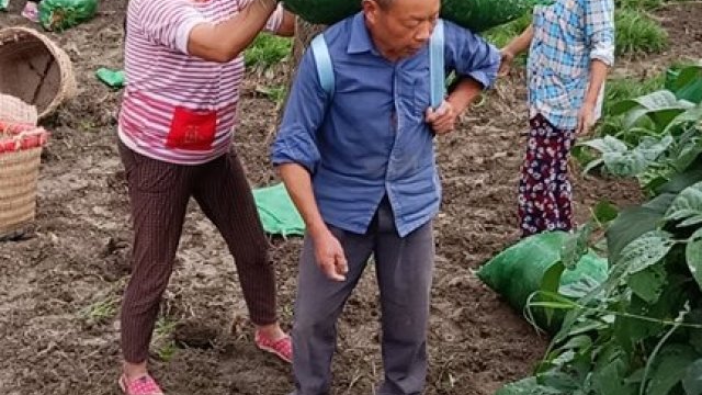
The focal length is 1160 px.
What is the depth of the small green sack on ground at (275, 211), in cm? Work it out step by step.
Edges: (270, 186), (287, 238)
Real span ≈ 24.9 cm
Apparent span = √((287 - 270)² + (238 - 186)²) = 55 px
Distance = focal length × real span / apparent span = 1160 × 24.9 / 55 = 525.2 cm
